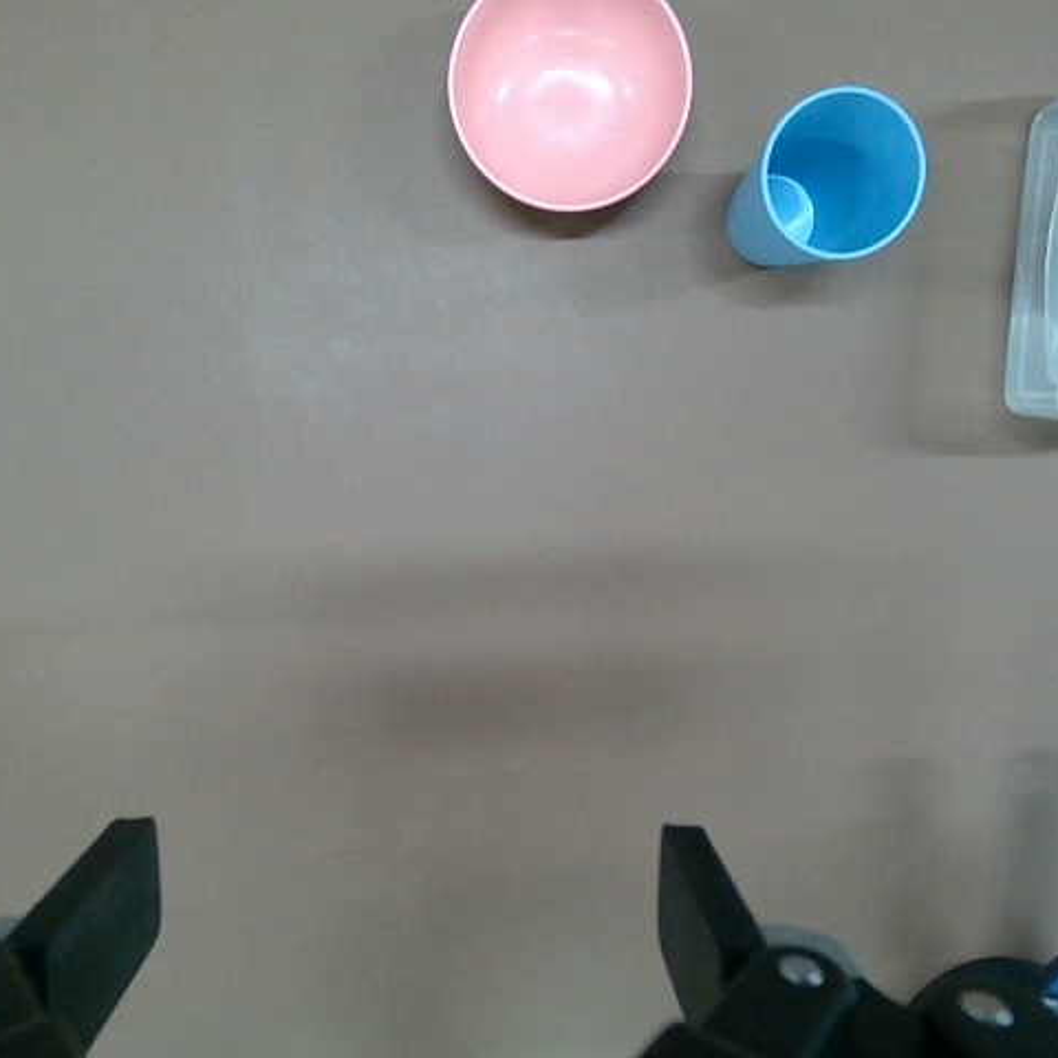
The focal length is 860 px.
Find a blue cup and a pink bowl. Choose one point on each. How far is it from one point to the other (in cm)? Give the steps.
Blue cup: at (836, 181), depth ≈ 48.9 cm
Pink bowl: at (567, 89), depth ≈ 50.5 cm
Difference in the image plane ≈ 16.5 cm
Depth difference = 50.5 - 48.9 = 1.6 cm
Straight-line distance = sqrt(difference in the image plane^2 + depth difference^2) = sqrt(16.5^2 + 1.6^2) = 16.6 cm
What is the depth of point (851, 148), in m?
0.460
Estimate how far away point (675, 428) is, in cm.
54.5
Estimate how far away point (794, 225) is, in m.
0.522
